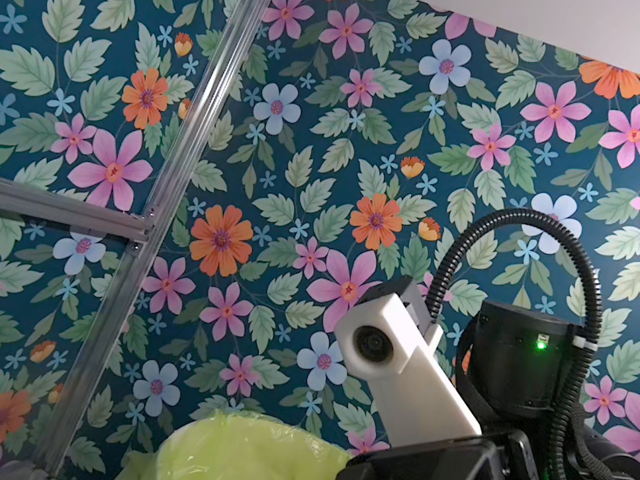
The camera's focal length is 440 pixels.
Measured from the camera, the surface at (x=453, y=206) is 704 millimeters away.
From the viewpoint of this photo, the surface at (x=106, y=311) is 847 millimeters away.
The distance between the camera and the surface at (x=607, y=355) comes out to 596 millimeters.
The distance between the lens and the surface at (x=183, y=115) is 853 millimeters.
Measured point to point, the surface at (x=607, y=355) and the surface at (x=106, y=311) are 830 millimeters apart.
From the viewpoint of this photo, the surface at (x=556, y=87) is 678 millimeters away.
The vector from the surface at (x=408, y=212) to the surface at (x=556, y=87) has a length of 310 millimeters.
Looking through the camera, the surface at (x=518, y=250) is about 658 millimeters away.
